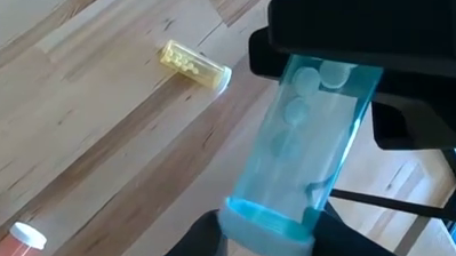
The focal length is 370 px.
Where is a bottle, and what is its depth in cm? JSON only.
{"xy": [269, 213], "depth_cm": 9.1}
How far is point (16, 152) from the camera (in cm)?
28.4
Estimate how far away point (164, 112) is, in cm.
34.0
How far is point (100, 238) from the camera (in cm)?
31.8
